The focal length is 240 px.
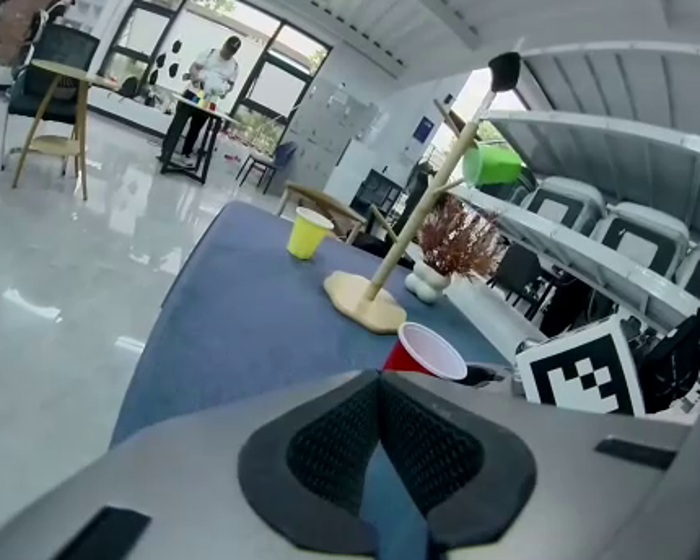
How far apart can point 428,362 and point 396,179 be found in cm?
452.7

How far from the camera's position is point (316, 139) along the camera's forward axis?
3.255 m

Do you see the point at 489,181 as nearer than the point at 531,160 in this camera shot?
Yes

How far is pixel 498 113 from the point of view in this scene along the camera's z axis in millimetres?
863

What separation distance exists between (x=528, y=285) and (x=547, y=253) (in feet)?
3.204

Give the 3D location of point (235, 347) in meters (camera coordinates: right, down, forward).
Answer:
(-0.104, 0.062, 0.213)

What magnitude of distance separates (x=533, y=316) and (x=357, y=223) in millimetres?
1996

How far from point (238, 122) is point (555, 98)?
4.092 metres

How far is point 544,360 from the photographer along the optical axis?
0.117 metres

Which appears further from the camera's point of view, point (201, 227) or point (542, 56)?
point (201, 227)

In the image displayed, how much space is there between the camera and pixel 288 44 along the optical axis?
2.913 metres

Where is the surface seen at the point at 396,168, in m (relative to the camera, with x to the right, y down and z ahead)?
(0.830, -2.037, 4.143)

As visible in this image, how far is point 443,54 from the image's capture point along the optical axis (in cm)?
226.6

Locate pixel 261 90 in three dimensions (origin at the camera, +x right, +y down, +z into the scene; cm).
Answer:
(-151.0, -301.6, 322.3)

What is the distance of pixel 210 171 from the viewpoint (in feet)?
9.214

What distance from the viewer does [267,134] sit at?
141.74 inches

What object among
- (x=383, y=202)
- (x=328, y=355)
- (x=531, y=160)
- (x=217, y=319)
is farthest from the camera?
(x=383, y=202)

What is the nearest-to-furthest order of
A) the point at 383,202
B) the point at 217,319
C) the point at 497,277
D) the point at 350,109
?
the point at 217,319 < the point at 497,277 < the point at 350,109 < the point at 383,202

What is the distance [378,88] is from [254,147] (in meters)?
2.291

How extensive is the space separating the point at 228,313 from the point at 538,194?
112.7 cm

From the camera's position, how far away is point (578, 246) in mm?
522

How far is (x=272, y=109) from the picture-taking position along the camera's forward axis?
11.259ft

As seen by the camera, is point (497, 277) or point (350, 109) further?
point (350, 109)
